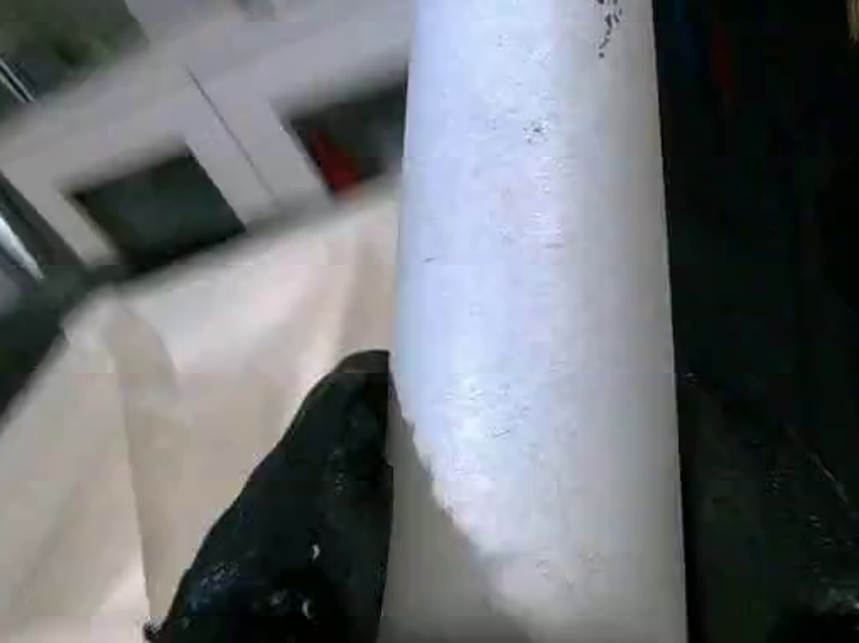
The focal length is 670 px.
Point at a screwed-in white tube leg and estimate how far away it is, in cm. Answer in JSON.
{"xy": [539, 542], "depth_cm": 7.5}
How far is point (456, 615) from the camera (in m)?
0.075
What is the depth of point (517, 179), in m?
0.087
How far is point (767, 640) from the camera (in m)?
0.068
